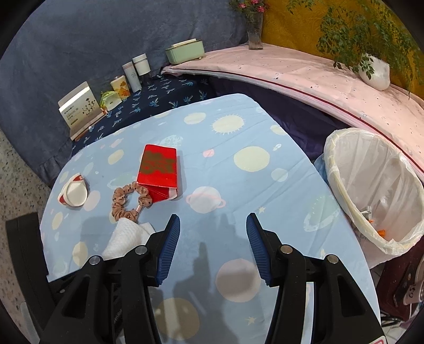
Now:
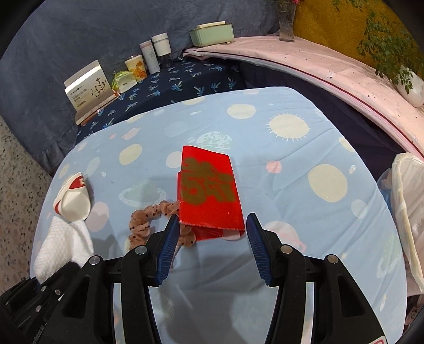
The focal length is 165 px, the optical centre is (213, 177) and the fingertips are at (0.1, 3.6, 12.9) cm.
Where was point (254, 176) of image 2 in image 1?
[194, 160]
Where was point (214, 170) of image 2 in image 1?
[162, 157]
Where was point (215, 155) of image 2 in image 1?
[165, 149]
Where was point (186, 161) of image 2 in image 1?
[145, 152]
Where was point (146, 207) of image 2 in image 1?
[124, 186]
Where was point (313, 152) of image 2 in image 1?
[242, 139]
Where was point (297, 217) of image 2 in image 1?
[221, 183]
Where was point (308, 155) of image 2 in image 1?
[237, 142]
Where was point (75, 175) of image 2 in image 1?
[75, 175]
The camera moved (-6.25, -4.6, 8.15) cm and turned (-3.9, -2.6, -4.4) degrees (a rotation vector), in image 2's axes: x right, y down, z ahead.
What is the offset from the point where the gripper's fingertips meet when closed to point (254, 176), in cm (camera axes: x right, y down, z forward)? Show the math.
Match in image 1: (194, 160)
Lens distortion: small
With the camera's turn undone = (194, 160) rotated by (3.9, 2.6, 4.4) degrees = (203, 148)
Shift in x = 203 − 254 = -51 px
Pixels from centre = 203 − 213 = -10 px
Depth = (focal length × move right − pixels from centre × move ahead) / shift = (165 × (-6.25) − (-10) × 8.15) / (-51) = (-1031.25 − (-81.5)) / (-51) = -949.75 / (-51) = 18.6 cm
Right of the camera ≈ 4.8 cm
Down from the camera ≈ -0.2 cm
From the fingertips = (right, down, depth) − fingertips = (4.8, -0.2, 18.6) − (0.1, 3.6, 12.9) = (4.7, -3.8, 5.7) cm
Between the fingers? no
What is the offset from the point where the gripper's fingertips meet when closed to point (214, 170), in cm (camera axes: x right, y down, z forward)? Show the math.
Match in image 1: (162, 157)
Lens distortion: small
With the camera's turn undone = (162, 157) rotated by (3.9, 2.6, 4.4) degrees = (172, 142)
Shift in x = 172 − 214 = -42 px
Pixels from centre = 172 − 213 = -41 px
Depth = (focal length × move right − pixels from centre × move ahead) / shift = (165 × (-6.25) − (-41) × 8.15) / (-42) = (-1031.25 − (-334.15)) / (-42) = -697.1 / (-42) = 16.6 cm
Right of the camera = (x − centre x) × depth / focal length = (214 − 213) × 16.6 / 165 = 0.1 cm
Down from the camera = (y − centre y) × depth / focal length = (170 − 177) × 16.6 / 165 = -0.7 cm
From the fingertips = (right, down, depth) − fingertips = (0.1, -0.7, 16.6) − (0.1, 3.6, 12.9) = (0.0, -4.3, 3.7) cm
Between the fingers? no
